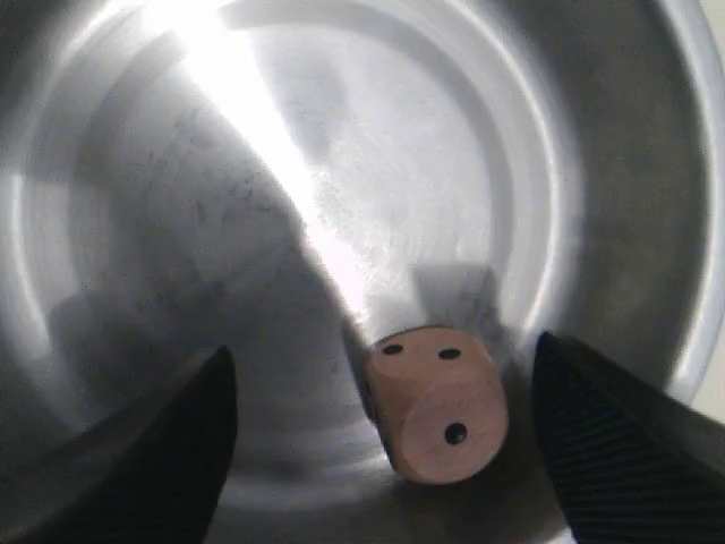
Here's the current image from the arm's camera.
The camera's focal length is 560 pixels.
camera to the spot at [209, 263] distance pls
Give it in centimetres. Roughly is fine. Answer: 15 cm
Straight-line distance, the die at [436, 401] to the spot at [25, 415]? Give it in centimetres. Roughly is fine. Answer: 10 cm
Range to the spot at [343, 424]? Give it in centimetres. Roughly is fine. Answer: 16 cm
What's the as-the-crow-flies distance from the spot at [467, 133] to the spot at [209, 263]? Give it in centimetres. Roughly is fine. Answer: 8 cm
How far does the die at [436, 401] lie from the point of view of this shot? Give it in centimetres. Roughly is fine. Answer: 13 cm
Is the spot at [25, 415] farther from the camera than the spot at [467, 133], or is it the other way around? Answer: The spot at [467, 133]
